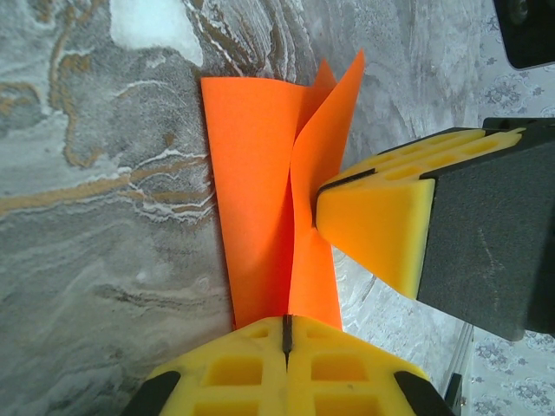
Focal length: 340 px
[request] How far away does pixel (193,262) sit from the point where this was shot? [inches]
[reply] ~3.1in
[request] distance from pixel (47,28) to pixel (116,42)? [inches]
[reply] ~0.4in
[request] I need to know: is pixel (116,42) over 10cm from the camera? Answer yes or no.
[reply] No
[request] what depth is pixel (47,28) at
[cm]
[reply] ~5.2cm
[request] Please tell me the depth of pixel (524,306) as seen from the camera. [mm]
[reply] ~95mm
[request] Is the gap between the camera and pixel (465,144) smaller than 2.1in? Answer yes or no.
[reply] No
